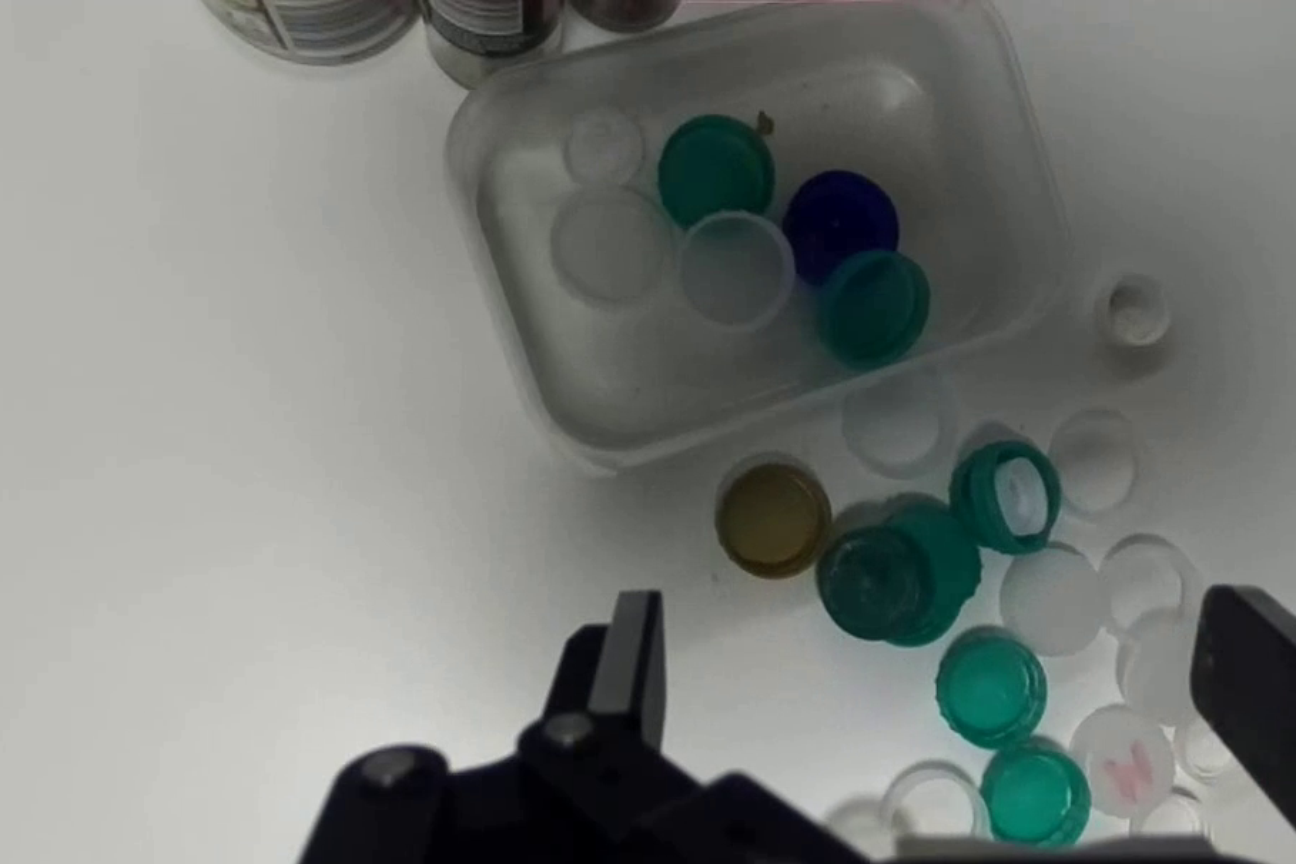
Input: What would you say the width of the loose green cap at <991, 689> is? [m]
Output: about 0.043 metres
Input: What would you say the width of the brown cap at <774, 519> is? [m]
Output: about 0.042 metres
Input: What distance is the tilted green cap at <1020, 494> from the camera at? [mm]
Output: about 345 millimetres
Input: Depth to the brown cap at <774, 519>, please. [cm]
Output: about 34.1 centimetres
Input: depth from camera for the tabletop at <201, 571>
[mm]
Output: about 307 millimetres
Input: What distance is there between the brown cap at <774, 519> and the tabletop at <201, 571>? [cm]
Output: about 18.5 centimetres
